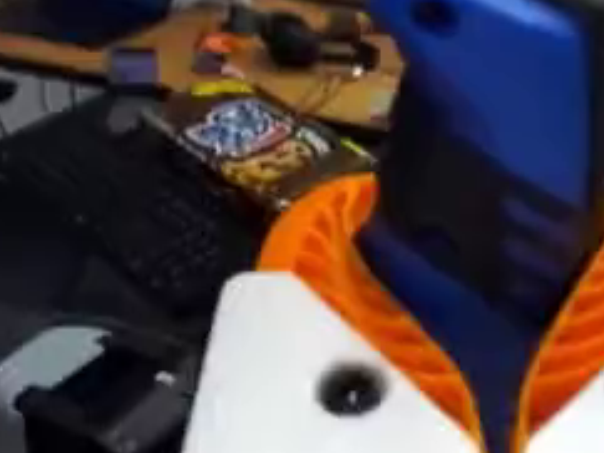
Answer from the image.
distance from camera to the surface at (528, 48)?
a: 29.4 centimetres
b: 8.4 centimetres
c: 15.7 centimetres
c

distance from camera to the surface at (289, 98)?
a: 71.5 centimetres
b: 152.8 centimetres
b

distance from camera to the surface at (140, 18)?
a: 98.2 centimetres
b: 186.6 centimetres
b

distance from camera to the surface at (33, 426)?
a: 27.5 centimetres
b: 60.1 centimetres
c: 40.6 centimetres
c

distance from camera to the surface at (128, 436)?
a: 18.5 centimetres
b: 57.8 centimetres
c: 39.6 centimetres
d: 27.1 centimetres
c

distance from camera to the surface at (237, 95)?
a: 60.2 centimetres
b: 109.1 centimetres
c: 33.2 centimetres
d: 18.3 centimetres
b

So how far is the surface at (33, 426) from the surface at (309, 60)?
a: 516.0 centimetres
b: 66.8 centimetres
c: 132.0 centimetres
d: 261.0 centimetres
c

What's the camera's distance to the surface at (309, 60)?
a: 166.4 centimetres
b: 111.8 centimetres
a

